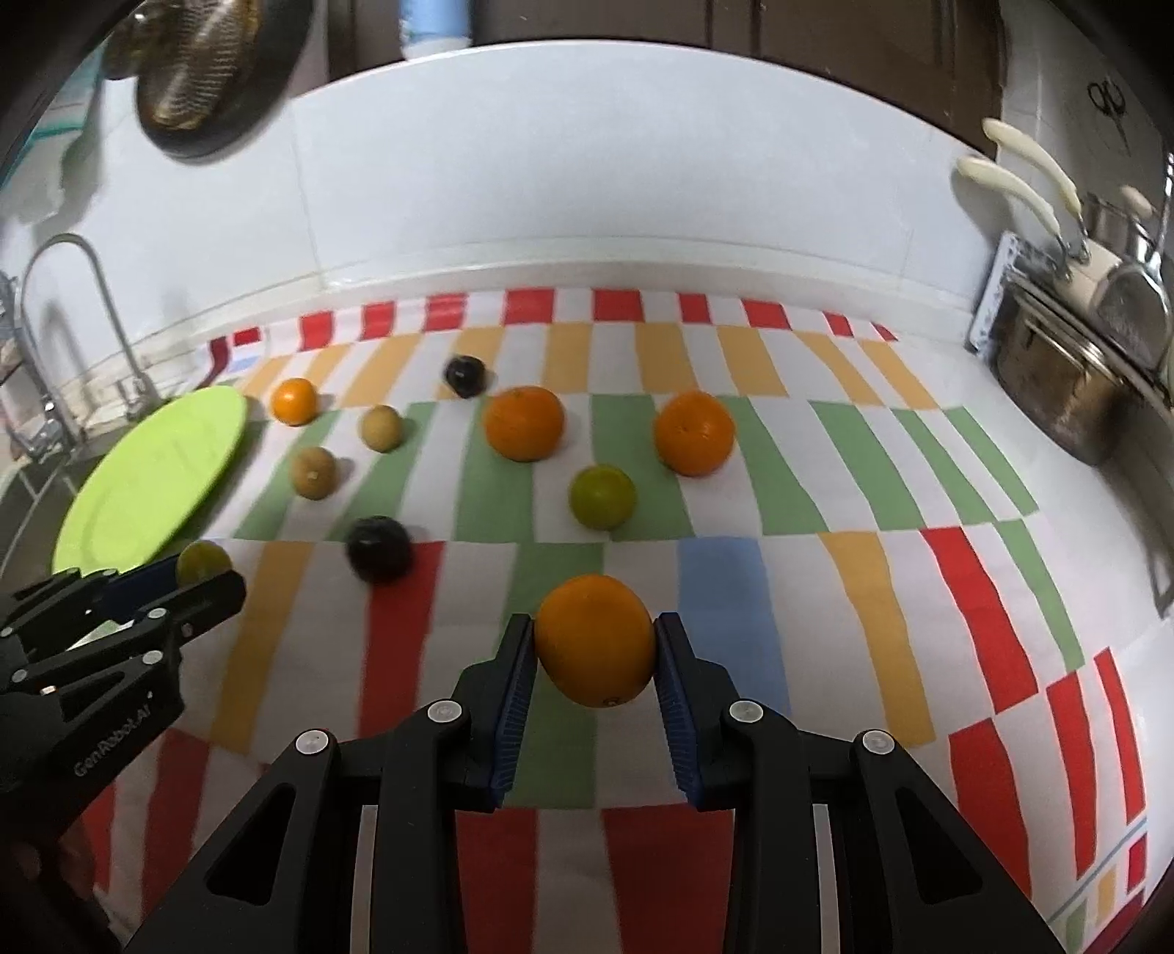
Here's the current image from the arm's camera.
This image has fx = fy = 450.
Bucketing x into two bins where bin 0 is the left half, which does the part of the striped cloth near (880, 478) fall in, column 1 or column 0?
column 1
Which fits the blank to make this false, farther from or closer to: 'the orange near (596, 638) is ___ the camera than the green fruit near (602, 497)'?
farther from
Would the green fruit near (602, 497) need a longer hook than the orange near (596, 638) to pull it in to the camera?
yes
